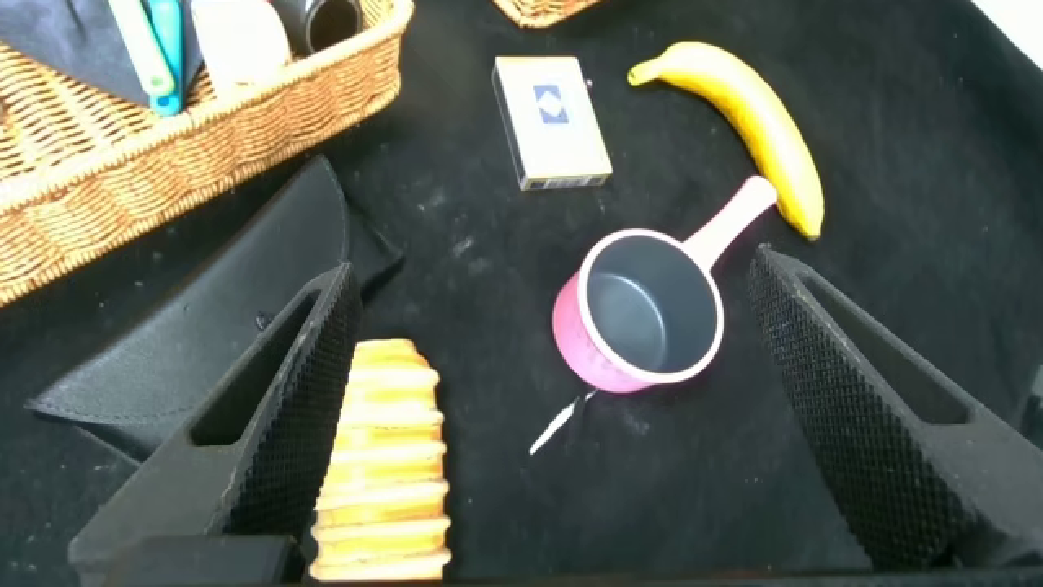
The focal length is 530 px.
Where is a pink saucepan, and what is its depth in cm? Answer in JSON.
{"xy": [639, 310], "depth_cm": 33.9}
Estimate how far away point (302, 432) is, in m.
0.092
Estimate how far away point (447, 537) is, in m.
0.267
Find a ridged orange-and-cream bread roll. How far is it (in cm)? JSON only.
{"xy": [382, 520], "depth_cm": 22.9}
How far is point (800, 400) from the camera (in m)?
0.097
